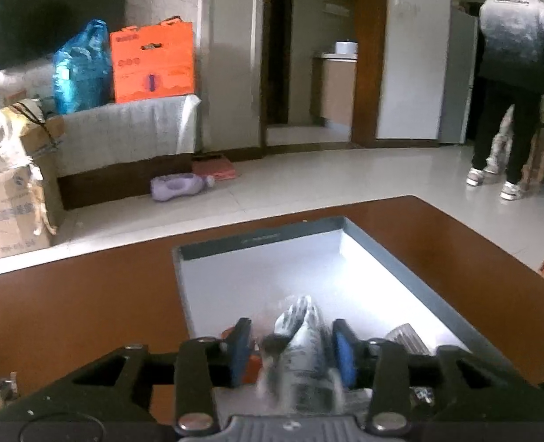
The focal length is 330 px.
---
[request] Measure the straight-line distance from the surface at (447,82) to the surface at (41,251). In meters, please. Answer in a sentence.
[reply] The surface at (447,82) and the surface at (41,251) sit about 3.20 m from each other.
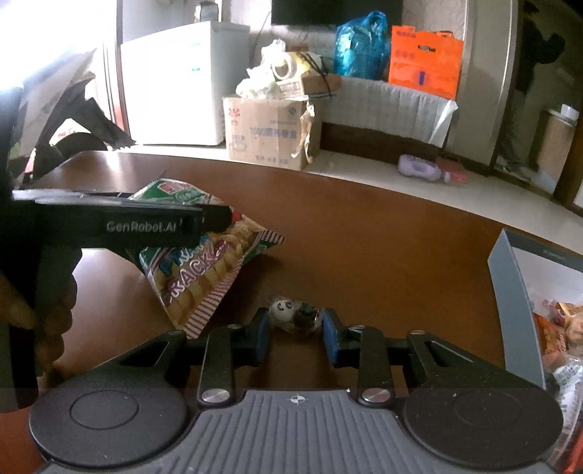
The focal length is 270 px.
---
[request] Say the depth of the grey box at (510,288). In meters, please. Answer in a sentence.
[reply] The z-distance from the camera to the grey box at (510,288) is 0.17 m.
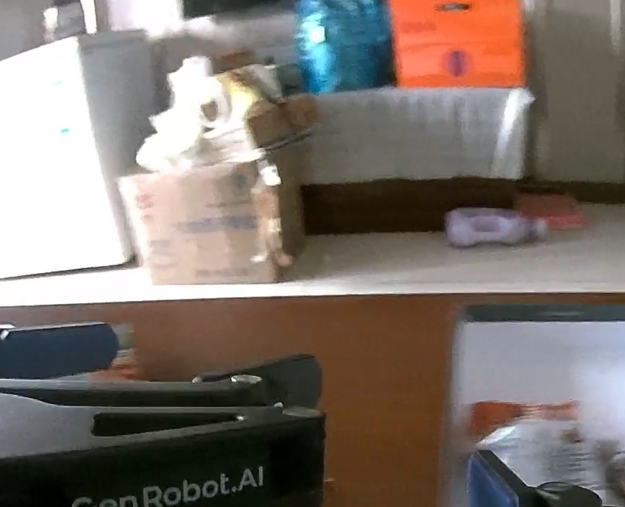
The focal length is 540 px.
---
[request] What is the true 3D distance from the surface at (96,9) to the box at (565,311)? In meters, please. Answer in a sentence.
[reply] The distance of the surface at (96,9) from the box at (565,311) is about 2.49 m.
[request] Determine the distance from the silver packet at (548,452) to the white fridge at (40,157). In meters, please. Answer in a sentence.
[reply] The direct distance between the silver packet at (548,452) and the white fridge at (40,157) works out to 2.00 m.
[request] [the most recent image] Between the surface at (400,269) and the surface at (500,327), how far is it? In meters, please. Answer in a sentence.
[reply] The surface at (500,327) and the surface at (400,269) sit about 1.23 m from each other.
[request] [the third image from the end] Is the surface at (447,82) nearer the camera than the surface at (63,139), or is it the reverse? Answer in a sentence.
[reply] For the surface at (447,82) versus the surface at (63,139), closer to the camera is the surface at (63,139).
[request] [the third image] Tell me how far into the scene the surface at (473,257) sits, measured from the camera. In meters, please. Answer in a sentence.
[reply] From where the picture was taken, the surface at (473,257) is about 1.64 m away.
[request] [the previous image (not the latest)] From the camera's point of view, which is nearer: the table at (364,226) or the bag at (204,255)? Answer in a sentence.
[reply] From the camera's viewpoint, the closer of the table at (364,226) and the bag at (204,255) is the bag.
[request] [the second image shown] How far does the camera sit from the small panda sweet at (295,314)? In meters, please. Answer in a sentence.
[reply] The small panda sweet at (295,314) is at a depth of 0.16 m.
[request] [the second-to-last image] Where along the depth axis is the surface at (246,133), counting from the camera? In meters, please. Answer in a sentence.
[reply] The distance between the lens and the surface at (246,133) is 1.38 m.
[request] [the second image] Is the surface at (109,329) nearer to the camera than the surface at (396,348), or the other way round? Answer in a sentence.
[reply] Of the two, the surface at (396,348) and the surface at (109,329), the one nearest the camera is the surface at (396,348).
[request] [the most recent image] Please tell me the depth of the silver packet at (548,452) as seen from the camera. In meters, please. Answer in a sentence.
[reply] The camera's distance to the silver packet at (548,452) comes out to 0.25 m.
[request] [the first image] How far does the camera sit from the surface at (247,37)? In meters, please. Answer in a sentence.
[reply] Measured from the camera, the surface at (247,37) is 1.82 m away.
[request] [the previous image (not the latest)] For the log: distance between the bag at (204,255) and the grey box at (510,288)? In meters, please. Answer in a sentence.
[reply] The actual distance between the bag at (204,255) and the grey box at (510,288) is close to 0.24 m.
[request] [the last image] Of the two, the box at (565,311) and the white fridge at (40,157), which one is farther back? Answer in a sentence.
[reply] From the camera's viewpoint, the farther of the box at (565,311) and the white fridge at (40,157) is the white fridge.
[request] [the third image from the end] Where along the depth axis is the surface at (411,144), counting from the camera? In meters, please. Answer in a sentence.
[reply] By my estimate, the surface at (411,144) is 2.64 m from the camera.
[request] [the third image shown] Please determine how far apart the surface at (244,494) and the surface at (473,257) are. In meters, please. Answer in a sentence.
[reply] As the crow flies, the surface at (244,494) to the surface at (473,257) is 1.62 m.
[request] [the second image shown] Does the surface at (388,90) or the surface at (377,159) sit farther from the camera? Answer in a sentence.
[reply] Of the surface at (388,90) and the surface at (377,159), the more distant from the viewpoint is the surface at (377,159).
